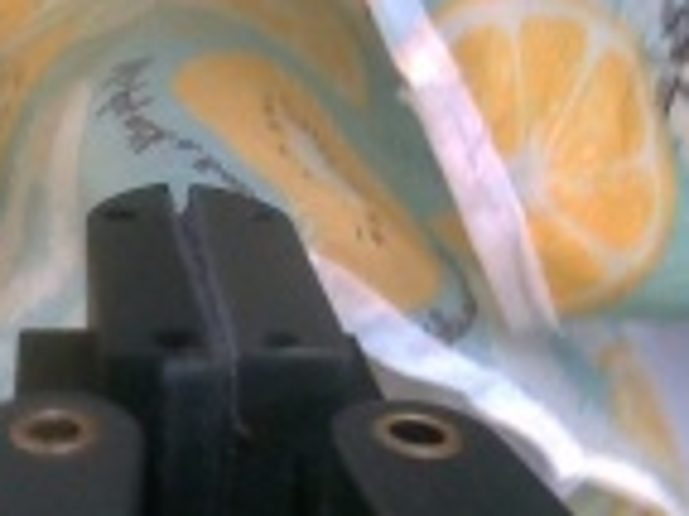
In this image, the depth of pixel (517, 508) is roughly 7.3 cm.
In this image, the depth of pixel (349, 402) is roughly 9.1 cm.
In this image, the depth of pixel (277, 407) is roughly 8.8 cm.
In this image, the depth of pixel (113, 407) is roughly 7.9 cm.
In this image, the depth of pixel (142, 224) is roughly 11.3 cm.
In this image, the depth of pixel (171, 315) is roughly 9.2 cm.
